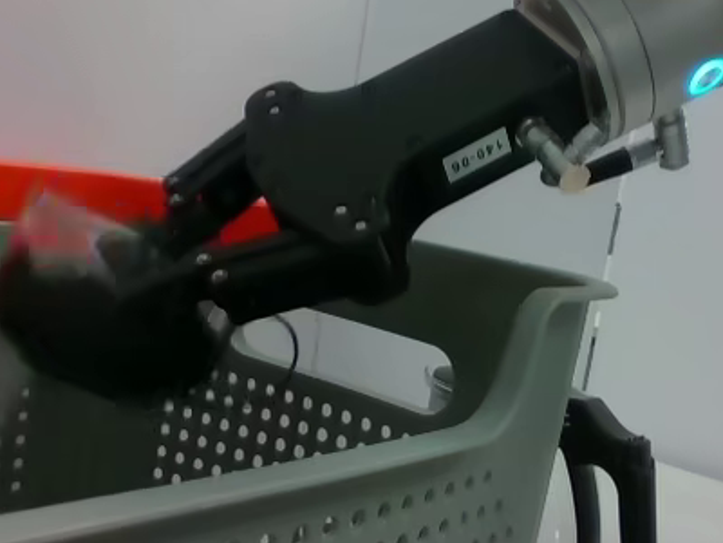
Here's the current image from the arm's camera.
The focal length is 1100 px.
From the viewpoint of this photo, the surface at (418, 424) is 41 centimetres away.
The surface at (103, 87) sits 49 centimetres from the camera.
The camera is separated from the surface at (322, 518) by 24 centimetres.
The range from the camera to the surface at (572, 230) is 89 centimetres.
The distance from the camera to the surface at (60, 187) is 46 centimetres.
